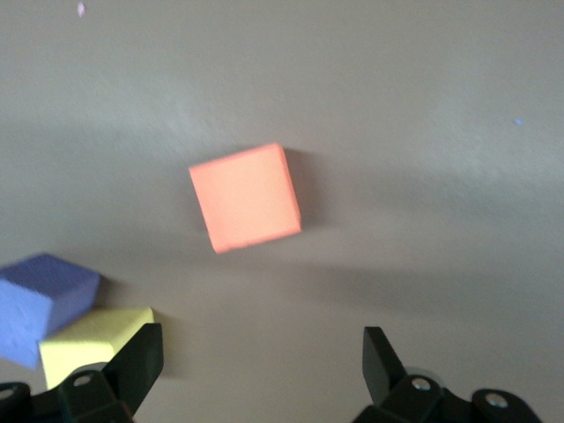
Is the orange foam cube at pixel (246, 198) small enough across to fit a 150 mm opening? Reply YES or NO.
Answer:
YES
